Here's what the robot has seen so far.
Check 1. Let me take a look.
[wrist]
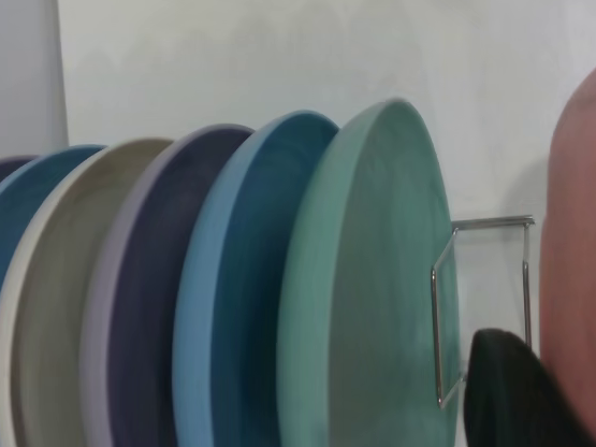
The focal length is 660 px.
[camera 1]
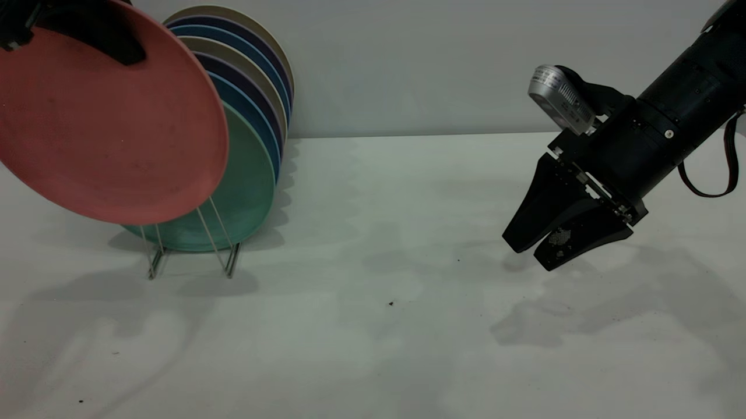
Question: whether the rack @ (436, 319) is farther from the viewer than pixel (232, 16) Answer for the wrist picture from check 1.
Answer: nope

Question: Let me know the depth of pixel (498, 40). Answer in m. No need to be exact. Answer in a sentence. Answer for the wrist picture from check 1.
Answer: The z-distance from the camera to pixel (498, 40) is 0.37 meters.

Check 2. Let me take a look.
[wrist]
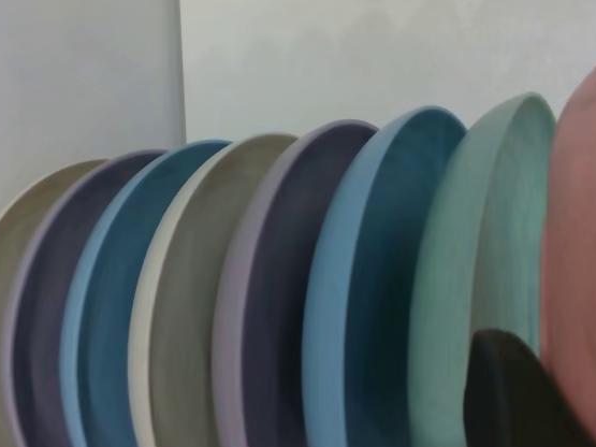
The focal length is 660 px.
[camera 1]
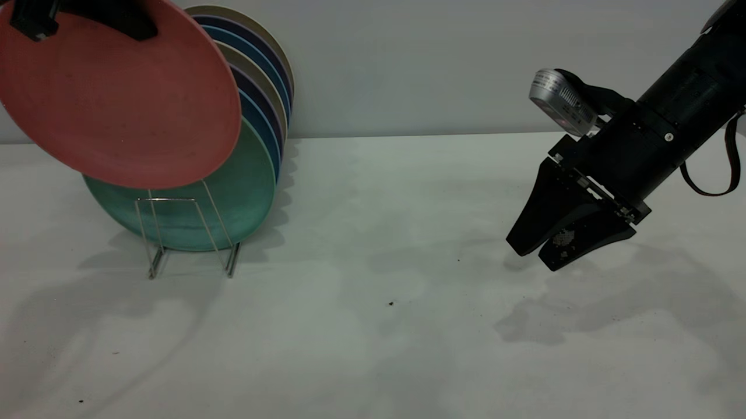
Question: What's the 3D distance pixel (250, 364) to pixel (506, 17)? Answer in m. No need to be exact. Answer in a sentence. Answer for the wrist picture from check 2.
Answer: Going straight from pixel (250, 364) to pixel (506, 17) covers 0.27 meters.

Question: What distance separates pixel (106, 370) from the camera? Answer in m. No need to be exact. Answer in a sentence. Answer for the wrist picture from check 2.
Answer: Seen from the camera, pixel (106, 370) lies at a depth of 0.24 meters.

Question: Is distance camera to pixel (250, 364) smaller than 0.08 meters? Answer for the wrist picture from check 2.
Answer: nope

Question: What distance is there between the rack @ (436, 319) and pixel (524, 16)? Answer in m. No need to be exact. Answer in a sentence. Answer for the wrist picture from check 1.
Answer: The 3D distance between the rack @ (436, 319) and pixel (524, 16) comes to 0.17 meters.

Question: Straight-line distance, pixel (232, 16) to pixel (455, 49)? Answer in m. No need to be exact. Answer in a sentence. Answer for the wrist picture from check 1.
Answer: Pixel (232, 16) and pixel (455, 49) are 0.14 meters apart.

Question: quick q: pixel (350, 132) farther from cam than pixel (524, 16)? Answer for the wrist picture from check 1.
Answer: nope

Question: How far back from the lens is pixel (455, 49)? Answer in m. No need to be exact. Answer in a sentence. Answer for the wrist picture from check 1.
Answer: Measured from the camera, pixel (455, 49) is 0.37 meters away.

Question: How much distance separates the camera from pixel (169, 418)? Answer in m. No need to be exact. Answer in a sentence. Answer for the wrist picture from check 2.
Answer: Pixel (169, 418) sits 0.23 meters from the camera.

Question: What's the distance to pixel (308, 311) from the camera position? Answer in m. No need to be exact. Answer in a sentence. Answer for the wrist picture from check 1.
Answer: Relative to the camera, pixel (308, 311) sits at a depth of 0.19 meters.

